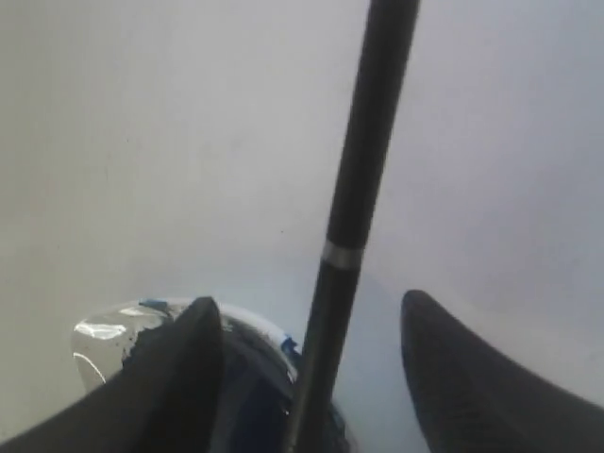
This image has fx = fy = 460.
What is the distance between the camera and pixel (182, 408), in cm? The range from the camera to pixel (182, 408) is 7.4 cm.
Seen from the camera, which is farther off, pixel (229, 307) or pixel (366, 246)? As for pixel (229, 307) and pixel (366, 246), the farther away is pixel (229, 307).
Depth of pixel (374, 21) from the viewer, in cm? The photo places pixel (374, 21) at a depth of 13.8 cm.
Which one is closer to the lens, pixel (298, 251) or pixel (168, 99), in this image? Of pixel (168, 99) and pixel (298, 251), the one nearer the lens is pixel (298, 251).
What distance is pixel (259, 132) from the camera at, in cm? In this image, the depth of pixel (259, 132) is roughly 18.3 cm.
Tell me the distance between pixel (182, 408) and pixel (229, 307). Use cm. The Euclidean distance from pixel (182, 408) to pixel (229, 307) measures 14.4 cm.
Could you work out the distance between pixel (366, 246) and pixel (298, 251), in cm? The real-world distance between pixel (366, 246) and pixel (298, 251) is approximately 3.3 cm.
